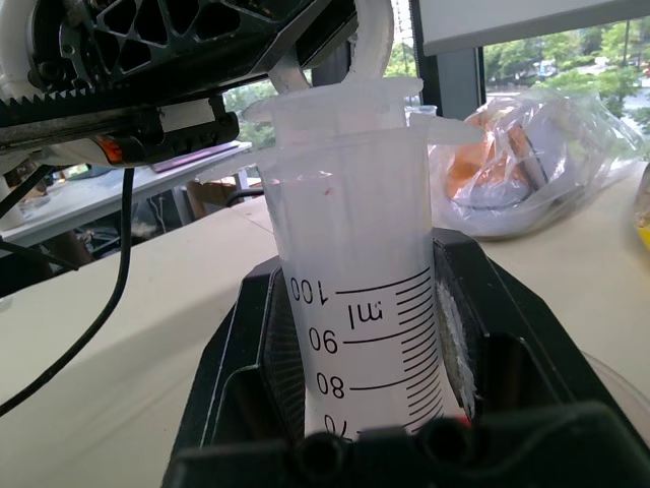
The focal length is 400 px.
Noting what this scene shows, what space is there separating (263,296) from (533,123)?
1.110 ft

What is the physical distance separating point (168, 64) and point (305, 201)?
40 millimetres

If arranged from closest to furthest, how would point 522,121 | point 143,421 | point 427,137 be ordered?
1. point 427,137
2. point 143,421
3. point 522,121

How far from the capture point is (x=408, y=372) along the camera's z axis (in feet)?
0.27

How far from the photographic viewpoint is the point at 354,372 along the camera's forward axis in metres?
0.08

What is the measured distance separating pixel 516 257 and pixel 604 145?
0.367 ft

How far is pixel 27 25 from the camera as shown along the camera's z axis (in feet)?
0.33

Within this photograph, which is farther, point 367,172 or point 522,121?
point 522,121

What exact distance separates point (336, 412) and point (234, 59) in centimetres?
7.3

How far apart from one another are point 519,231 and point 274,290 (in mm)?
319

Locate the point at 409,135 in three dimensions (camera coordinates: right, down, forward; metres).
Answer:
(0.016, -0.019, 0.073)

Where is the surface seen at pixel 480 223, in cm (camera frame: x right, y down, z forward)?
(13.7, -1.6, 34.3)

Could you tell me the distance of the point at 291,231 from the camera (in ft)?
0.25

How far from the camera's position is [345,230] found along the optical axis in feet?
0.24

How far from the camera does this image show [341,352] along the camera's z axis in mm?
79

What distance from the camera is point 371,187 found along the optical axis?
7.2 cm

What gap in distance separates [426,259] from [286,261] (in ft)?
0.09

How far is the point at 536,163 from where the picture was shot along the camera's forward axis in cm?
32.4

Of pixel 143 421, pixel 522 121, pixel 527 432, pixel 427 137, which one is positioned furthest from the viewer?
pixel 522 121

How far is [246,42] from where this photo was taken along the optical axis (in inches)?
2.85

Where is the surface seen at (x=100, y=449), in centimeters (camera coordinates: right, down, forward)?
(-12.3, 11.6, 22.3)

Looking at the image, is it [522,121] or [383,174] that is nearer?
[383,174]
